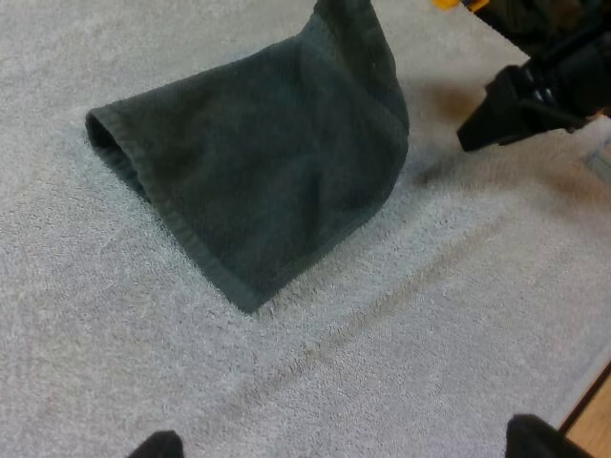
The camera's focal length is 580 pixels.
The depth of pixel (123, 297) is 0.34 meters.
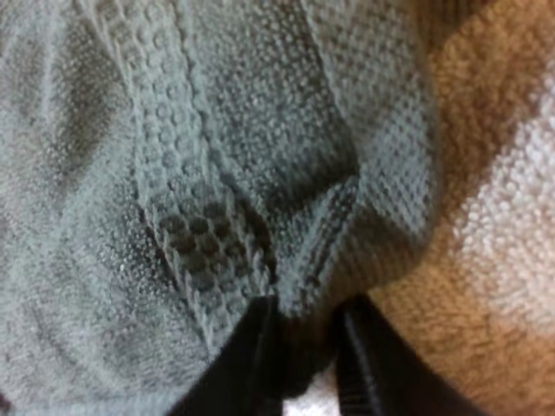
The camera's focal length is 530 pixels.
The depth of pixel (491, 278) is 0.11 meters.
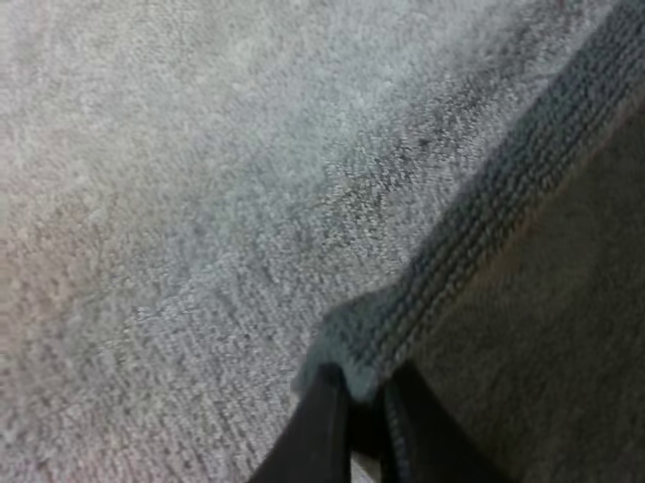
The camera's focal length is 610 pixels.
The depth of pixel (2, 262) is 0.21 meters.
